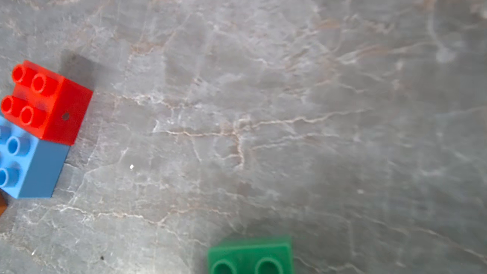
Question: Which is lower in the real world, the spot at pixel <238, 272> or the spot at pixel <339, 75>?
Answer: spot at pixel <339, 75>

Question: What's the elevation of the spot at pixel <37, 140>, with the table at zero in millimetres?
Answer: 18

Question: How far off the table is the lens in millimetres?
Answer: 113

